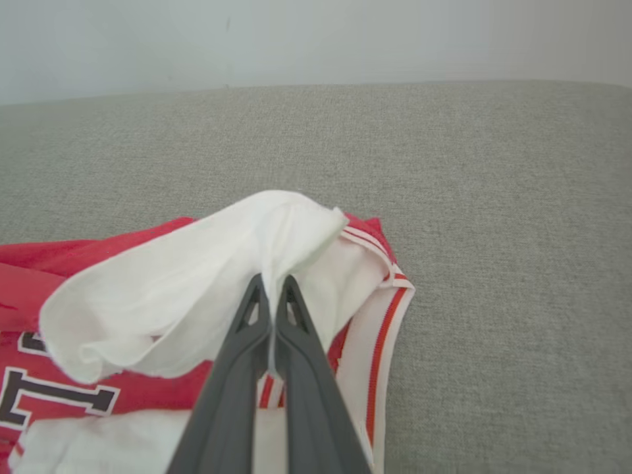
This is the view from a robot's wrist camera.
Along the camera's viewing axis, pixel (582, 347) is 158 millimeters out.
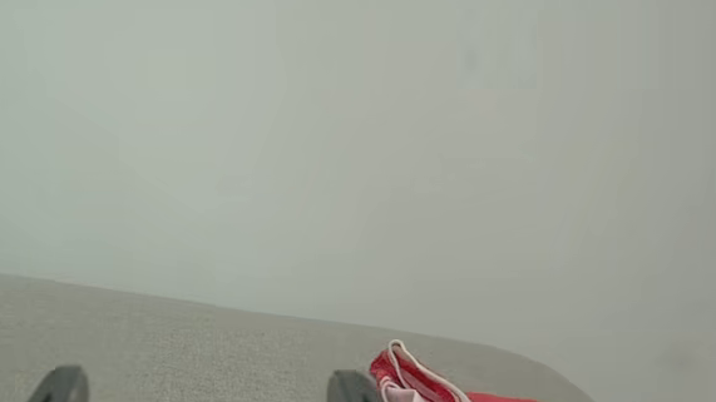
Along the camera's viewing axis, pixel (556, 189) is 687 millimeters out.
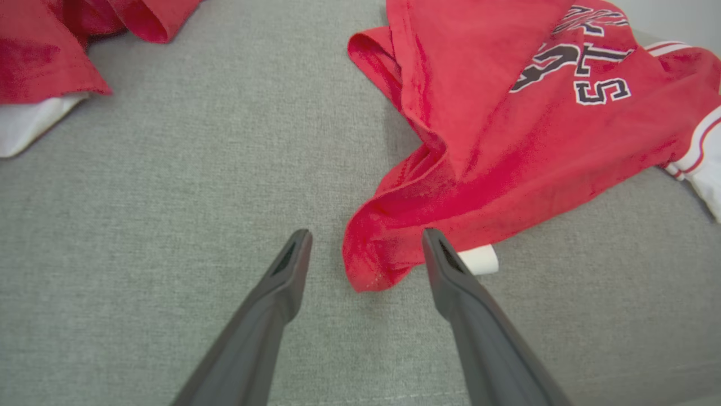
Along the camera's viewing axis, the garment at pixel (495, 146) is 168 millimeters out.
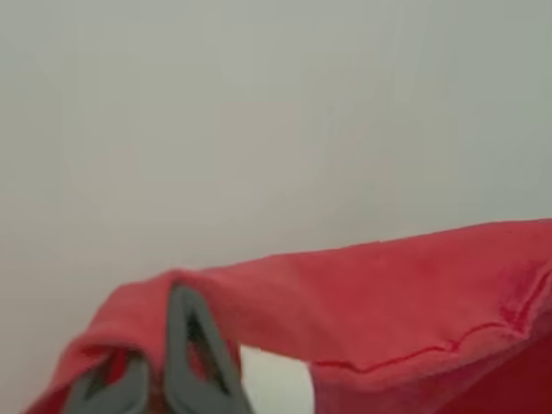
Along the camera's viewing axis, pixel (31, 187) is 265 millimeters out.
